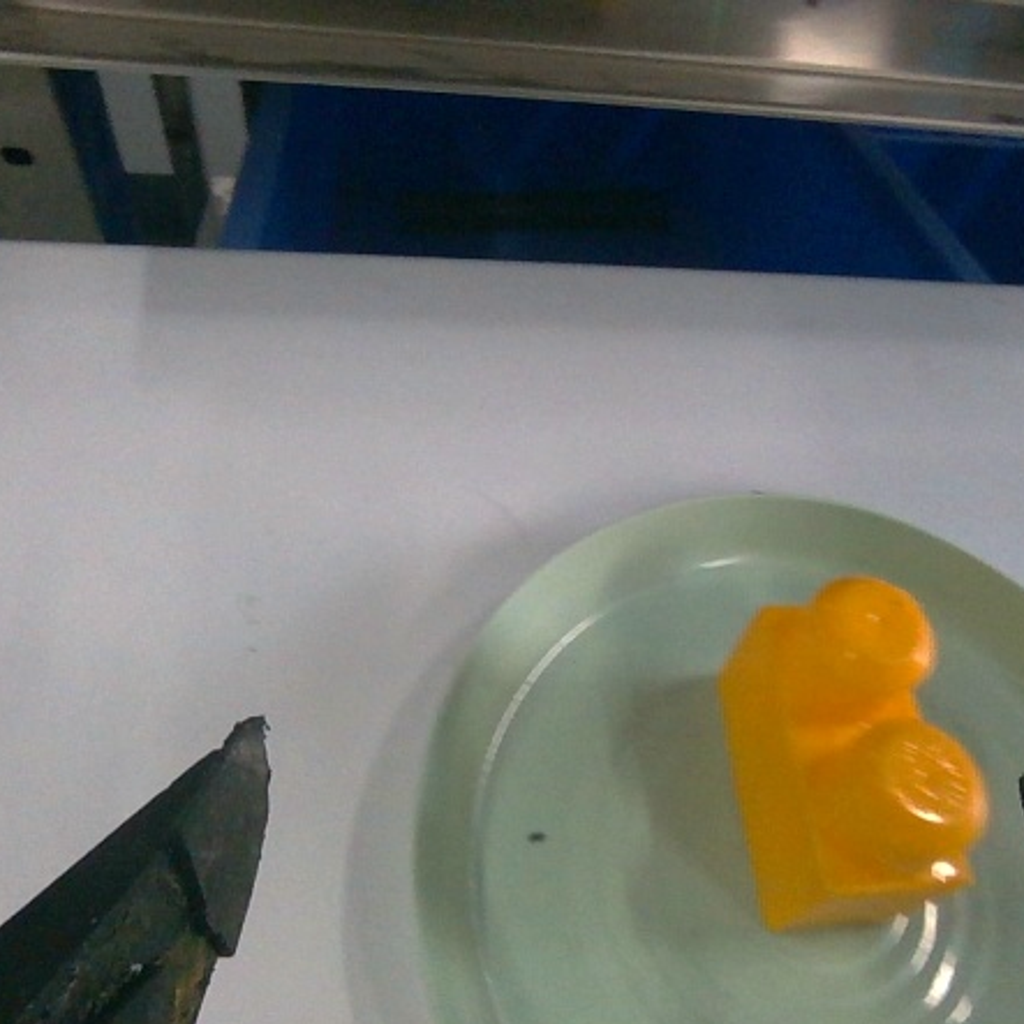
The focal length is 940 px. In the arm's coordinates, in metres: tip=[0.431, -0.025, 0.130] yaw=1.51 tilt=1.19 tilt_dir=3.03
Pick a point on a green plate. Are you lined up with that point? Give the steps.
Green plate: pixel (609, 971)
Where the gripper would land, going straight down: (550, 1015)
Offset right in the image ≈ 0.013 m
Offset up in the image ≈ 0.008 m
Image right, in the arm's axes = (cos(yaw), sin(yaw)) = (cos(1.51), sin(1.51)) = (0.061, 0.998)
Image up, in the arm's axes = (-sin(yaw), cos(yaw)) = (-0.998, 0.061)
Move = offset right · image right + offset up · image up = 0.013 · (0.061, 0.998) + 0.008 · (-0.998, 0.061) = (-0.007, 0.013) m
Target = tip + move = (0.431, -0.025) + (-0.007, 0.013) = (0.424, -0.012) m
Length of the move = √((-0.007)² + 0.013²) = 0.015 m
Lined up (within 0.02 m)? 0.015 < 0.02, so yes
